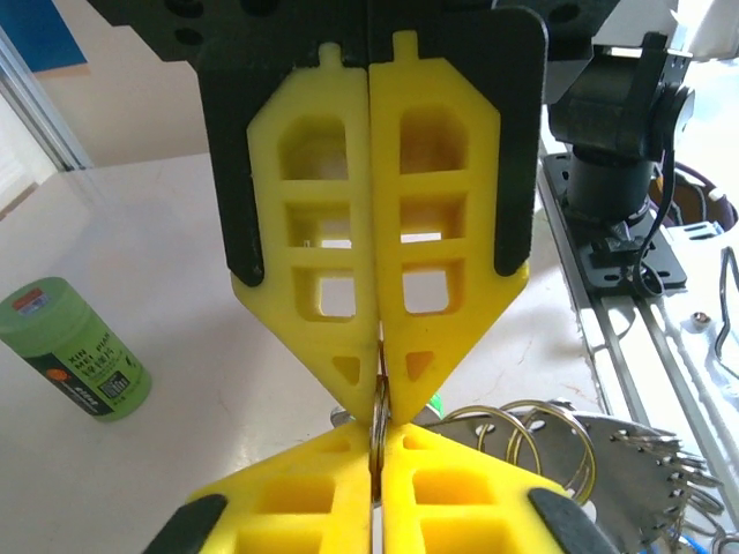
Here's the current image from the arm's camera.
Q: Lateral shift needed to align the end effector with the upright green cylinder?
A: 19.8 centimeters left.
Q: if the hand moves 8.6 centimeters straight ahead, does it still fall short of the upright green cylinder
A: Yes.
